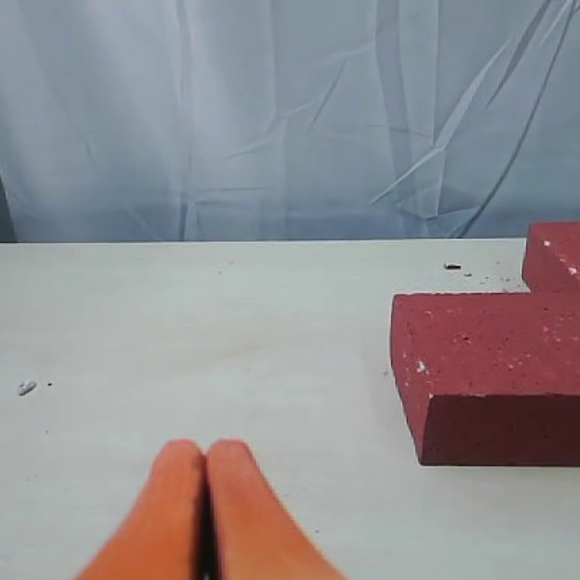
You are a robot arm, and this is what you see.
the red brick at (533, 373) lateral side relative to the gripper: Right
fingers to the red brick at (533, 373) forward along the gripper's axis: 25.7 cm
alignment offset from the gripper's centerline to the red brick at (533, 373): Right by 18.7 cm and down by 10.0 cm
